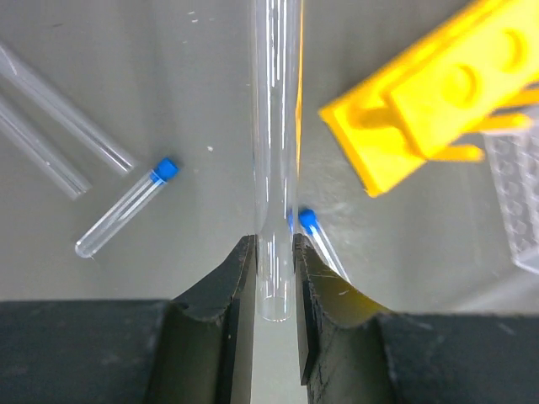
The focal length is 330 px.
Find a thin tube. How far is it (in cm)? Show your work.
Location: (15, 71)
Edges: (54, 118), (69, 101)
Span in the image = √((69 − 54)² + (118 − 101)²) = 23 px
True span ≈ 1.5 cm
Distance from the camera = focal length × true span ÷ span in the image = 330 × 1.5 ÷ 23 = 21.5 cm
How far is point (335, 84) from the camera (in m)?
0.242
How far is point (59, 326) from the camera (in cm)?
3.3
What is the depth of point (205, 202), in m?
0.237
